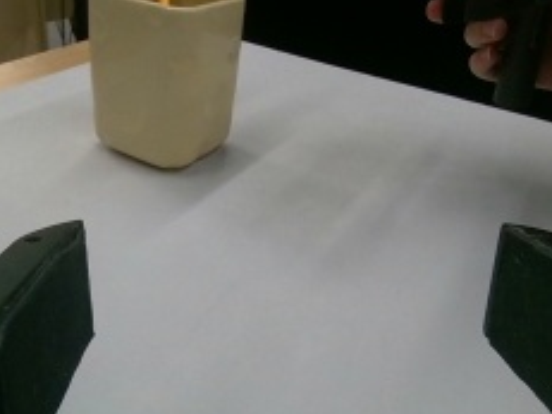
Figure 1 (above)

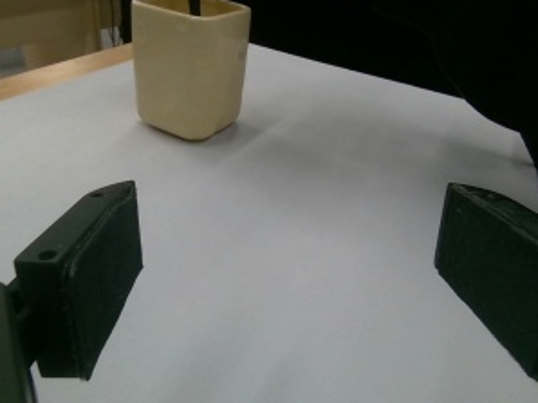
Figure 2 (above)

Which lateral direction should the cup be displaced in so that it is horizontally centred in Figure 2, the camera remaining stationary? right
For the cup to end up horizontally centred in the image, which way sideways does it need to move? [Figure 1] right
